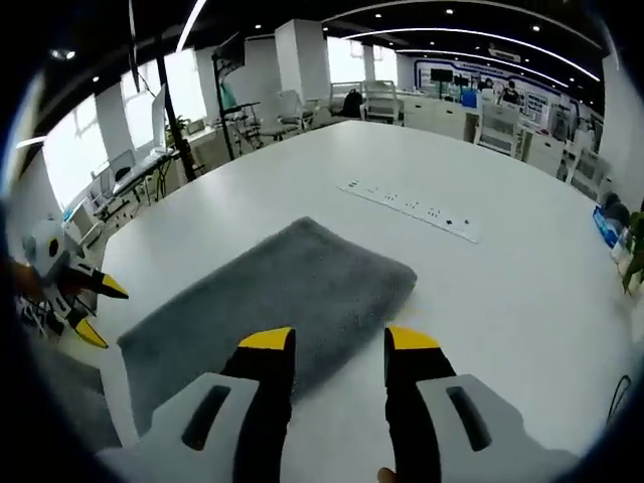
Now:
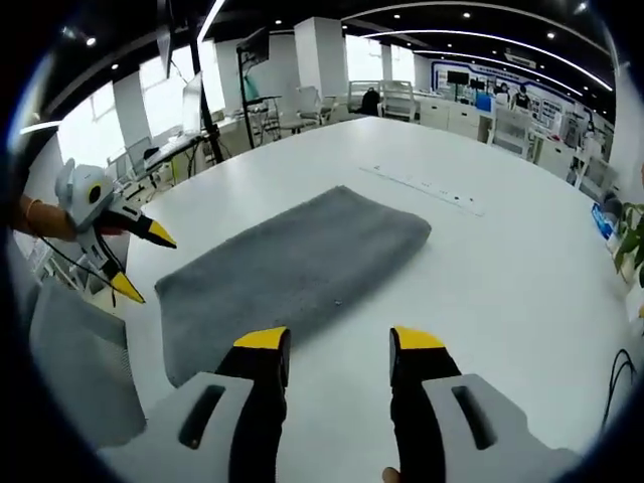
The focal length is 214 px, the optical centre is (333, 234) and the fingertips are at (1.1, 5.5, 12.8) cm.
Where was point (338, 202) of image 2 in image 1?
[301, 243]
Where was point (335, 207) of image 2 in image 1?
[298, 250]
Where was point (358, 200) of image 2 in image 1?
[326, 239]
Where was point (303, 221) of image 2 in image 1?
[261, 270]
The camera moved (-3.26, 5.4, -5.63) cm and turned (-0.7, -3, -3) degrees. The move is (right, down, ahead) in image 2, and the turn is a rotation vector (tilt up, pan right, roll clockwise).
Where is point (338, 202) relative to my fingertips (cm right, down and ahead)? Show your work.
Match in image 1: (301, 243)
Lens distortion: small
Corrected for the turn = (301, 243) rotated by (0.7, 3, 3) degrees = (312, 239)
Disparity in y = 239 - 202 = 37 px
Pixels from centre = 239 - 234 = 5 px
Depth = (focal length × move down - pixels from centre × move ahead) / disparity = (214 × 5.4 - 5 × (-5.63)) / 37 = (1155.6 - (-28.15)) / 37 = 1183.75 / 37 = 32.0 cm
Right of the camera = (x - centre x) × depth / focal length = (338 - 333) × 32.0 / 214 = 0.7 cm
Down from the camera = (y - centre y) × depth / focal length = (202 - 234) × 32.0 / 214 = -4.8 cm
Offset = (right, down, depth) - fingertips = (0.7, -4.8, 32.0) - (1.1, 5.5, 12.8) = (-0.4, -10.3, 19.2) cm
Would the fingertips close on that exact spot? no
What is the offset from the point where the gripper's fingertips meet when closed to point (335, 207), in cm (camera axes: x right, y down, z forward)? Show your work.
Match in image 1: (298, 250)
Lens distortion: small
Corrected for the turn = (298, 250) rotated by (0.7, 3, 3) degrees = (309, 246)
Disparity in y = 246 - 207 = 39 px
Pixels from centre = 246 - 234 = 12 px
Depth = (focal length × move down - pixels from centre × move ahead) / disparity = (214 × 5.4 - 12 × (-5.63)) / 39 = (1155.6 - (-67.56)) / 39 = 1223.16 / 39 = 31.4 cm
Right of the camera = (x - centre x) × depth / focal length = (335 - 333) × 31.4 / 214 = 0.3 cm
Down from the camera = (y - centre y) × depth / focal length = (207 - 234) × 31.4 / 214 = -4.0 cm
Offset = (right, down, depth) - fingertips = (0.3, -4.0, 31.4) - (1.1, 5.5, 12.8) = (-0.8, -9.5, 18.6) cm
Would the fingertips close on that exact spot? no
